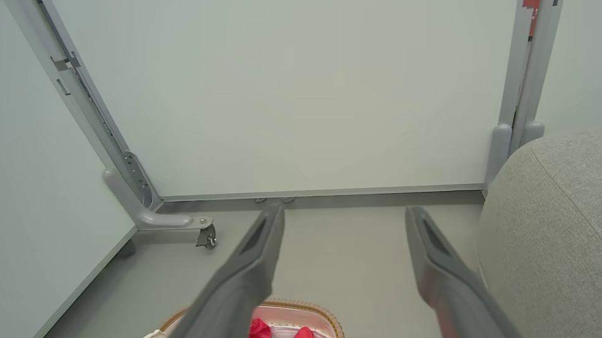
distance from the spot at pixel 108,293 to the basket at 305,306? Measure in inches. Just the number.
24.2
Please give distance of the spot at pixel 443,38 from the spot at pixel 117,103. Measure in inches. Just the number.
31.7
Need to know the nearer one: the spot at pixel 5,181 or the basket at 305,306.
basket at 305,306
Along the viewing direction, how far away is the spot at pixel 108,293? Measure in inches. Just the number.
31.6
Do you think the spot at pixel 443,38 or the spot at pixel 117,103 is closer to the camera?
spot at pixel 443,38
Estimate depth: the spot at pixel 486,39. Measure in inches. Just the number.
23.0
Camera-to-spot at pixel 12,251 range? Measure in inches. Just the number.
23.5
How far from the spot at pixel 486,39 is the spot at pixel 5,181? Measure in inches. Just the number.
37.6
